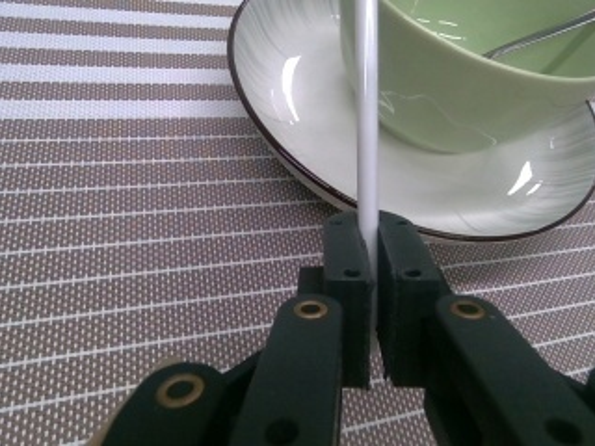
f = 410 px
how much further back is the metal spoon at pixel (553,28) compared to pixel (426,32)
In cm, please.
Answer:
Depth difference is 4.6 cm.
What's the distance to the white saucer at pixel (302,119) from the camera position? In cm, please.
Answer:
I'd say 19.0 cm.
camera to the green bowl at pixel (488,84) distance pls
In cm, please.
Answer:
The depth is 12.9 cm.
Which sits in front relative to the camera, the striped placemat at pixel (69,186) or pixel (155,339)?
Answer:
Pixel (155,339) is closest.
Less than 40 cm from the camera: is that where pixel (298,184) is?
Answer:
Yep
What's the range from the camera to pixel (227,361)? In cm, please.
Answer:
About 13.7 cm.
